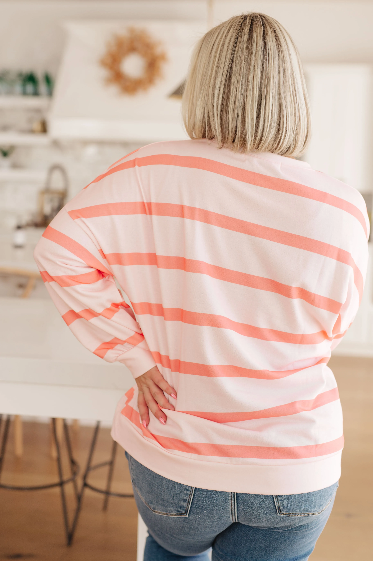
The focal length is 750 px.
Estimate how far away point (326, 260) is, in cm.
132.1
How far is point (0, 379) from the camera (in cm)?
183.6
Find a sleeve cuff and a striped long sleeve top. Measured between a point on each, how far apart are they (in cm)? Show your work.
Sleeve cuff: at (138, 360), depth: about 145.5 cm
Striped long sleeve top: at (217, 308), depth: about 132.8 cm
Offset in the image plane: about 18.2 cm
Depth offset = 145.5 - 132.8 = 12.7 cm
Total distance = sqrt(offset in the image plane^2 + depth offset^2) = sqrt(18.2^2 + 12.7^2) = 22.2 cm
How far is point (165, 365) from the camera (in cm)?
142.4
